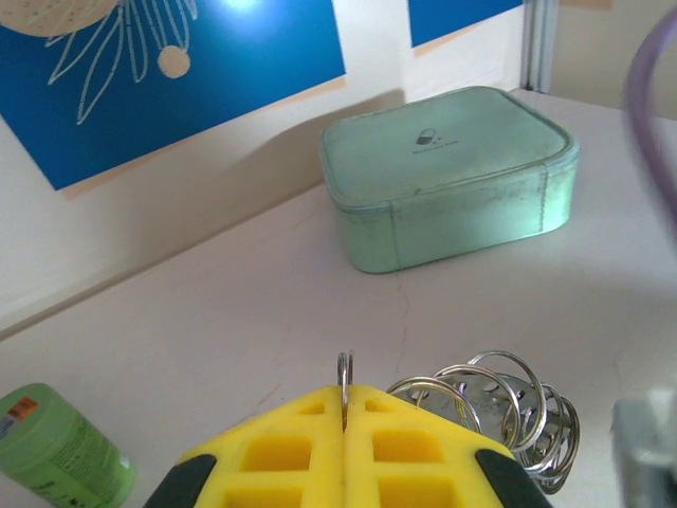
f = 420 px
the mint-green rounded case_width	24.6 cm
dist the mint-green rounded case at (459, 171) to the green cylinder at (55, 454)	39.4 cm
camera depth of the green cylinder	26.0 cm
